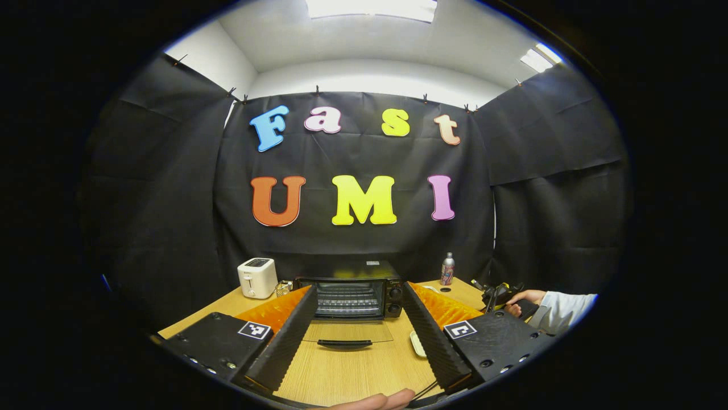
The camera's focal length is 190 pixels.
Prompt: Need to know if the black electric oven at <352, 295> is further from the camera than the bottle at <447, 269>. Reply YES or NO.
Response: NO

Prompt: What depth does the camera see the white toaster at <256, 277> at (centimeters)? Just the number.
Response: 56.5

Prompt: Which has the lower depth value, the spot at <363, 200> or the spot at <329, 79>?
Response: spot at <363, 200>

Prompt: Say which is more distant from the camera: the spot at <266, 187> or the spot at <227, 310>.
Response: spot at <266, 187>

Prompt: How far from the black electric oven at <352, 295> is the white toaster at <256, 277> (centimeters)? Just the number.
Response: 37.9

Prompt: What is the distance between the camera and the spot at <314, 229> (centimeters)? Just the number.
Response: 90.8

